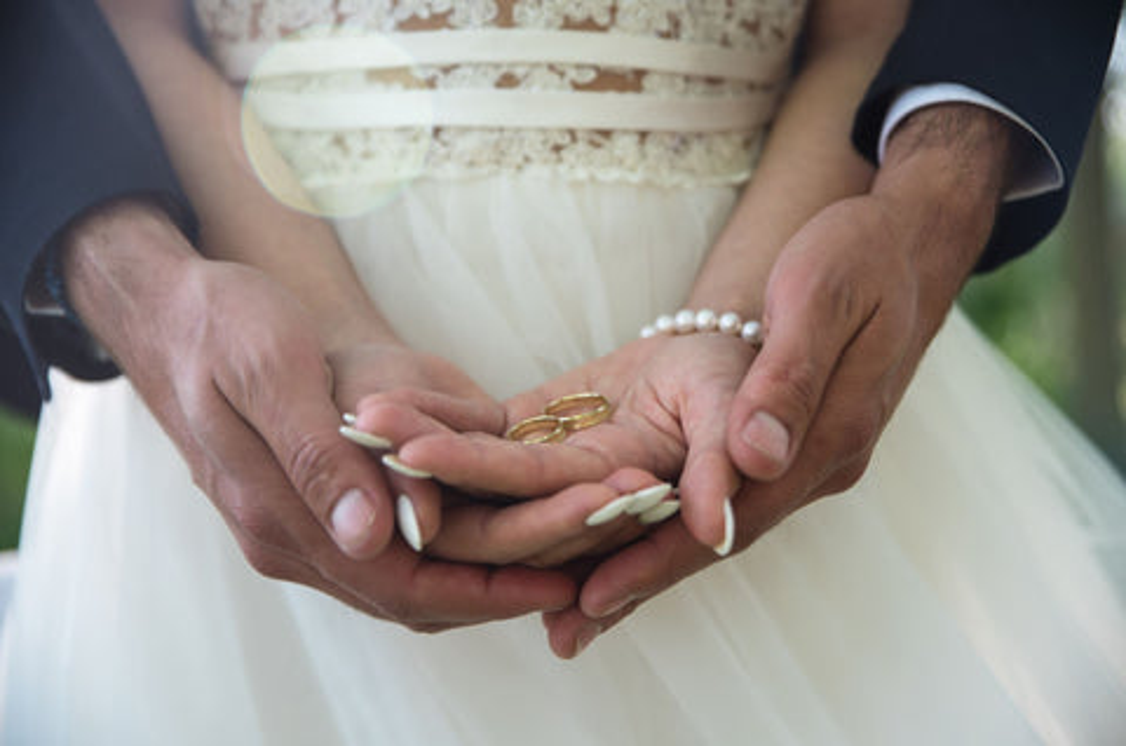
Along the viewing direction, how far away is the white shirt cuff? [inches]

17.9 inches.

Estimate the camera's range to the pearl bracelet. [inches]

17.5 inches.

